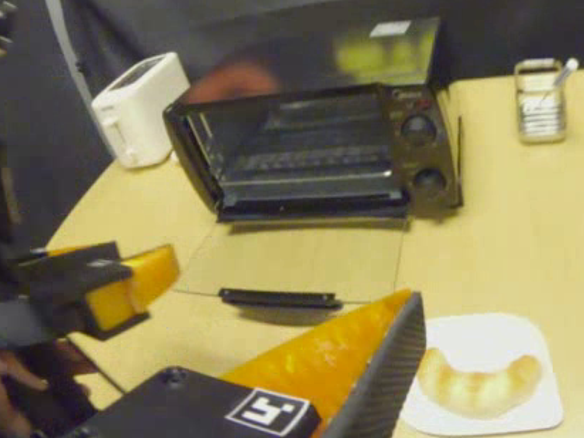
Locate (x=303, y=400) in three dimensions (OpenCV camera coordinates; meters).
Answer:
(-0.003, 0.044, 0.093)

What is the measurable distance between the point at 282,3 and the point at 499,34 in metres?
0.487

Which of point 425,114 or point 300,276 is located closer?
point 425,114

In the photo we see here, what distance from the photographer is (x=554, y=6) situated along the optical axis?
0.705 metres

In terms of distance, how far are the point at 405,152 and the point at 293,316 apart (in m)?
0.234

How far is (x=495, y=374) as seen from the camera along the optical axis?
1.093 feet

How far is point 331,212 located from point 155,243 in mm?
296

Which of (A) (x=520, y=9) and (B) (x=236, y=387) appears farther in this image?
(A) (x=520, y=9)

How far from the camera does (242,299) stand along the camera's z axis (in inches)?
18.57

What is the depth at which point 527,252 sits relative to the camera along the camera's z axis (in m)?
0.426

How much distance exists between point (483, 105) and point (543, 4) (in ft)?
1.049

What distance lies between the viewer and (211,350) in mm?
483

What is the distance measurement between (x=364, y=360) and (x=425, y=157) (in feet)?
1.294

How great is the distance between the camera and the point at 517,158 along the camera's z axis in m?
0.545

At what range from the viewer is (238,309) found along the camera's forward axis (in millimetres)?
517

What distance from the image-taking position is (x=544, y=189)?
483 mm

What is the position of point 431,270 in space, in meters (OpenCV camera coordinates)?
(0.140, 0.062, 0.460)

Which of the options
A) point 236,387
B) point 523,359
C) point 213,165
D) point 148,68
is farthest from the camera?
point 148,68

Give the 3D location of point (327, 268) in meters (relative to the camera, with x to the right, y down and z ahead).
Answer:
(0.037, 0.061, 0.517)

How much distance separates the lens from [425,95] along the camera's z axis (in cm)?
42.5

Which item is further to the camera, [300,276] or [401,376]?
[300,276]

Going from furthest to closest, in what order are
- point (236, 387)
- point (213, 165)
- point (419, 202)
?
point (213, 165)
point (419, 202)
point (236, 387)

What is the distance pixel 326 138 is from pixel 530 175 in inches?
10.75
